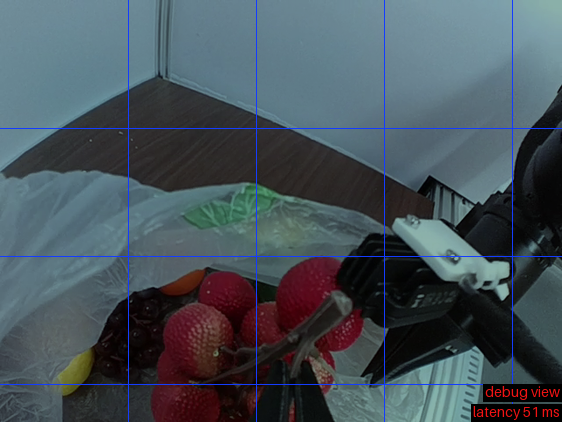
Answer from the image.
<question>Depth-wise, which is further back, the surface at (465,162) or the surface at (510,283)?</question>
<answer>surface at (465,162)</answer>
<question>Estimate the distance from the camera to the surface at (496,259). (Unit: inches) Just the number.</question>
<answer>5.2</answer>
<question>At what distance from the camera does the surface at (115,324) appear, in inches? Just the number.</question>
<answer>9.1</answer>
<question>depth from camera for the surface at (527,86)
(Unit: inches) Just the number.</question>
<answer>14.2</answer>
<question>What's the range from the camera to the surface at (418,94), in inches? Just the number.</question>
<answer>18.7</answer>
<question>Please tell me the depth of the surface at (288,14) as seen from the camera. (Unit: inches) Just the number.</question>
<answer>18.6</answer>
